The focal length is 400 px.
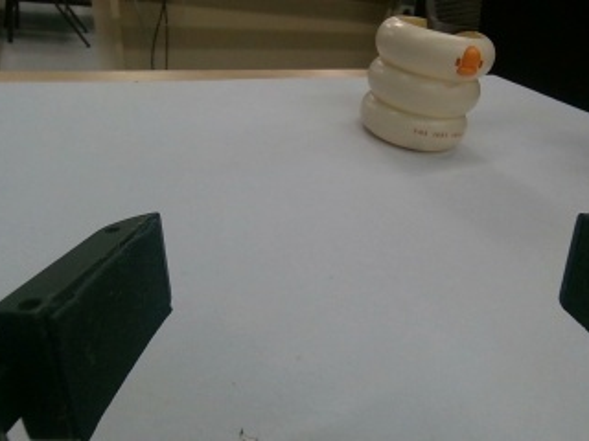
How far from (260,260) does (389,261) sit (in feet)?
0.235

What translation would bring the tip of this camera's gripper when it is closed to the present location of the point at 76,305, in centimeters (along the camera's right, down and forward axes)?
(-5.1, 0.7, -5.0)

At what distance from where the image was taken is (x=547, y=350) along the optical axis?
0.594ft

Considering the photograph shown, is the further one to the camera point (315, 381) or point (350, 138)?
point (350, 138)

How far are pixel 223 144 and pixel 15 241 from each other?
0.155 metres

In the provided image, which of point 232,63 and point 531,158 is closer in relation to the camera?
point 531,158

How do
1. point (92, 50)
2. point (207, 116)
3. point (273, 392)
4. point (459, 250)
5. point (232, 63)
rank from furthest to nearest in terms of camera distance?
point (92, 50) > point (232, 63) > point (207, 116) > point (459, 250) > point (273, 392)

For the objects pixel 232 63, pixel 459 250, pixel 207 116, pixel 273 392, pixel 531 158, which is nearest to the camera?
pixel 273 392

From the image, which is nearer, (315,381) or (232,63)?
(315,381)

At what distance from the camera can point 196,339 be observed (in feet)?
0.545

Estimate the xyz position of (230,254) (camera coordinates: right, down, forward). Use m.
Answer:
(-0.033, 0.018, 0.211)

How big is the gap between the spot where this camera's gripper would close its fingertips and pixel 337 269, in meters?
0.101

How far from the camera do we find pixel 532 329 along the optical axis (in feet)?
0.625

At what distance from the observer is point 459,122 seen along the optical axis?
0.343 metres

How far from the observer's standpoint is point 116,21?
53.83 inches

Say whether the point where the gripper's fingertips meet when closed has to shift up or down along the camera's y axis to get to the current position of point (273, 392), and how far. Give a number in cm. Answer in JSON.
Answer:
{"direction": "down", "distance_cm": 5.8}

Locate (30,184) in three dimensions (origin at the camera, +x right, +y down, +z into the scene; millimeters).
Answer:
(-151, -21, 237)

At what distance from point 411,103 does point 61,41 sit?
316.7cm

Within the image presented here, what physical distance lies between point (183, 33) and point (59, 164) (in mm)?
1382

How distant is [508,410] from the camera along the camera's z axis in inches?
6.03

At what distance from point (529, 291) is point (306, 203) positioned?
141mm

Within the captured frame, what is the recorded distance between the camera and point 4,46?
2.537 meters

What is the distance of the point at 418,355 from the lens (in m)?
0.171

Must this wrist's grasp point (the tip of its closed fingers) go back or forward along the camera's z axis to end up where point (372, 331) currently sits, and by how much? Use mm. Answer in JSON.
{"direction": "forward", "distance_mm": 68}

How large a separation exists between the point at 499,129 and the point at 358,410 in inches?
15.86

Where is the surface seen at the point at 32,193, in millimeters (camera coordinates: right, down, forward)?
(-145, -15, 230)

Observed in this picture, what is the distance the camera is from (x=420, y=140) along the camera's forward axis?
339 mm
